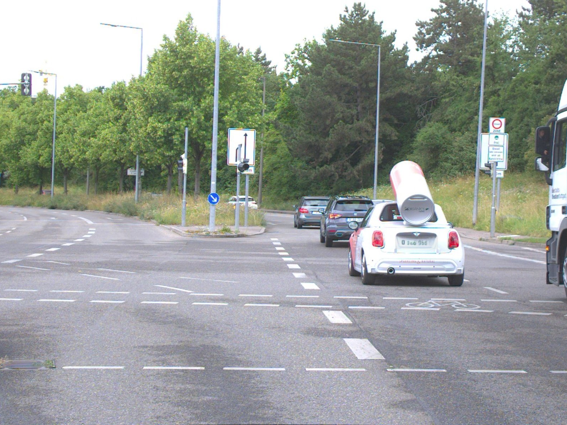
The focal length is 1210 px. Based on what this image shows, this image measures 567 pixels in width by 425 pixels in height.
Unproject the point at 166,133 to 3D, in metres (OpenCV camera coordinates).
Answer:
(-5.84, -3.92, 60.56)

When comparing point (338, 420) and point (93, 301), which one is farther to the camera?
point (93, 301)

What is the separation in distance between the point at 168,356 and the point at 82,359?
84 centimetres

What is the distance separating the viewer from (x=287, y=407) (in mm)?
8551

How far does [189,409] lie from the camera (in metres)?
8.52

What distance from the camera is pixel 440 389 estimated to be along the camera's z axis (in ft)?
30.7

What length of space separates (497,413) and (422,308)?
7791mm

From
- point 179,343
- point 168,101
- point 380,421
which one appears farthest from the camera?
point 168,101

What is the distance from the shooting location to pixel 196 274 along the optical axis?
22.7 m

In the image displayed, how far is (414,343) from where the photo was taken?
40.3 feet

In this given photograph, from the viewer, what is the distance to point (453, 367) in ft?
34.8

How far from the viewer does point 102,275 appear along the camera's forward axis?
2194 centimetres

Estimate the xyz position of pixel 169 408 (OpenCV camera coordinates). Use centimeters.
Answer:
(-80, 137, 854)

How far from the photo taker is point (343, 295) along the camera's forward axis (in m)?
18.2

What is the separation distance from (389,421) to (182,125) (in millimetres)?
53224

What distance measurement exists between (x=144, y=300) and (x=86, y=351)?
5.45m

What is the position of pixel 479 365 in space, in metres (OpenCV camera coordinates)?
(1.74, 1.35, 10.79)

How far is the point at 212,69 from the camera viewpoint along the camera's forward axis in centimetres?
6192

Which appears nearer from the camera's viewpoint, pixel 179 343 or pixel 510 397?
pixel 510 397

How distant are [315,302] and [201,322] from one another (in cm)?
337

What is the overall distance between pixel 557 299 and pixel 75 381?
33.8 feet

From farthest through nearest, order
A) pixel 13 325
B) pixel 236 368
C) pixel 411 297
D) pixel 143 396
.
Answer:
1. pixel 411 297
2. pixel 13 325
3. pixel 236 368
4. pixel 143 396

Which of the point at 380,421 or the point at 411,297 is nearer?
the point at 380,421
